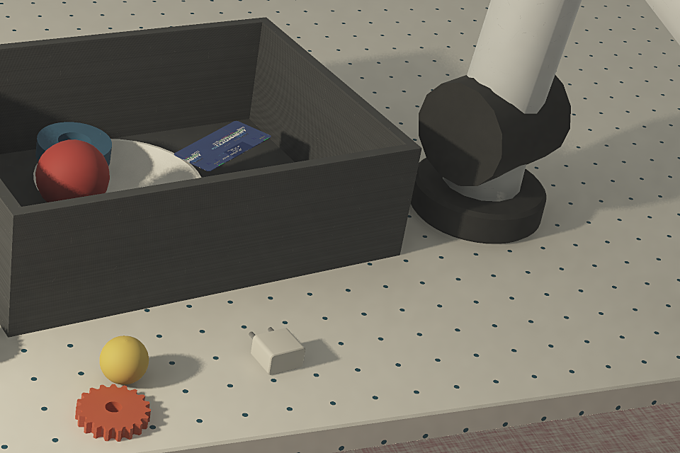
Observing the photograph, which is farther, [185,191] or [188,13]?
[188,13]

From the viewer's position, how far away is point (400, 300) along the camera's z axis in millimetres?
1362

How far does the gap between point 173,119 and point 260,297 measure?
31.5 cm

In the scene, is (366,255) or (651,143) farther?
(651,143)

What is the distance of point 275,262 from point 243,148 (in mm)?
159

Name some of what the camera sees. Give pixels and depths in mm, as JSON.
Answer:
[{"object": "gear", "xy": [108, 422], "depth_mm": 1134}, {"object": "ball", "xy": [124, 359], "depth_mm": 1169}]

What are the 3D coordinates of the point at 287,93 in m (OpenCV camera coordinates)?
(-0.056, -0.140, 1.543)

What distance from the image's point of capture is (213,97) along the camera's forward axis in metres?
1.58

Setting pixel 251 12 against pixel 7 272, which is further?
pixel 251 12

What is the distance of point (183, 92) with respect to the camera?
5.102 feet

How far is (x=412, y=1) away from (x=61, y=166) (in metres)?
0.82

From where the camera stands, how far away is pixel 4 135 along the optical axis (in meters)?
1.47

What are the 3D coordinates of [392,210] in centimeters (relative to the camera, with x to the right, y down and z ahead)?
(5.0, -1.5, 139.2)

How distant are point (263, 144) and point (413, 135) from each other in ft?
0.60

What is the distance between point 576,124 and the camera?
174.4cm

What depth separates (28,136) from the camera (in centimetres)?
148.1

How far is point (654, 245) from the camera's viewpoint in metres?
1.52

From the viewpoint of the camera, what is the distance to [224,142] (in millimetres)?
1466
